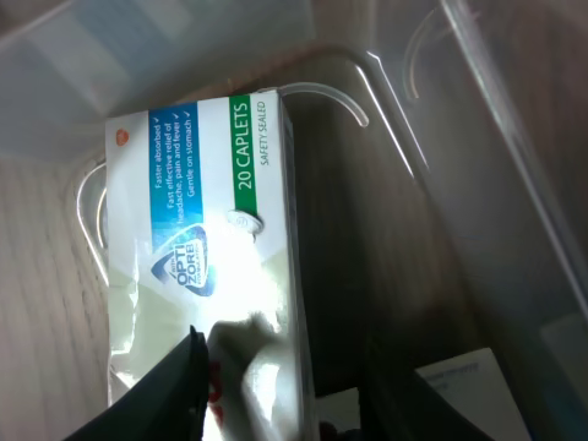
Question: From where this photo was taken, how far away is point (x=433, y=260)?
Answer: About 12.6 cm

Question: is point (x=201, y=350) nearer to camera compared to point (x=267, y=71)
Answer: Yes

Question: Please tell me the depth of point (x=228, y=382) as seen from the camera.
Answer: About 8.9 cm

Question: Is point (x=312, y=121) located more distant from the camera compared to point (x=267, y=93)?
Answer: Yes

